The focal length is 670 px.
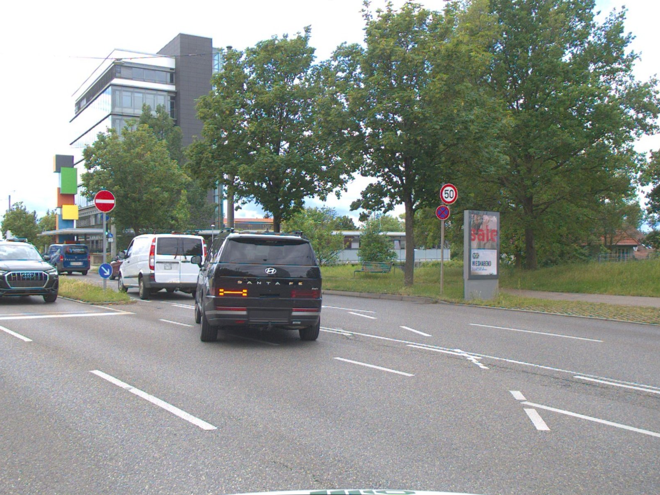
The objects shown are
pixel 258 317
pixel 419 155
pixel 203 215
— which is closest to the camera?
pixel 258 317

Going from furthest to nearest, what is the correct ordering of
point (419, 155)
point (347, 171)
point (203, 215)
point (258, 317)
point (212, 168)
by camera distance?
point (203, 215)
point (212, 168)
point (347, 171)
point (419, 155)
point (258, 317)

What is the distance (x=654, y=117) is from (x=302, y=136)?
1438 cm

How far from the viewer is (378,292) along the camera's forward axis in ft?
72.0

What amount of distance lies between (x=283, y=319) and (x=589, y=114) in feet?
70.1

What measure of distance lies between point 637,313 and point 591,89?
37.0 ft

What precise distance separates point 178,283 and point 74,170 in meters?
65.0

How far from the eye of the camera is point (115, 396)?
6.67m

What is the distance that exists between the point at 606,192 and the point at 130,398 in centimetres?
2614

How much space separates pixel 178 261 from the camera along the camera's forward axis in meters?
19.2

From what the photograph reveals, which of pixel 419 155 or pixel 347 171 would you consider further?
pixel 347 171

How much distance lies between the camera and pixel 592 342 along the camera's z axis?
11.3m

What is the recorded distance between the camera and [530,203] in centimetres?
2924

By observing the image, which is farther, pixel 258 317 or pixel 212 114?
pixel 212 114

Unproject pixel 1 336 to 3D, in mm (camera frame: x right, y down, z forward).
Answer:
(-5441, 1407, 11017)

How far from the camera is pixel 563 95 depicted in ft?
80.9

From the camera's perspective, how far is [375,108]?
71.0ft

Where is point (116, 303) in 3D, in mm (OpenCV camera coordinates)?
(-5741, 1443, 17871)

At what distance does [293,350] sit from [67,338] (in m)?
3.78

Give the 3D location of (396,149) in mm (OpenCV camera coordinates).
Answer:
(2027, -2835, 20335)

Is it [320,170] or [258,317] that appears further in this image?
[320,170]

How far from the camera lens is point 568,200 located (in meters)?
28.8

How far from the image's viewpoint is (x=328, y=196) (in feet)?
105
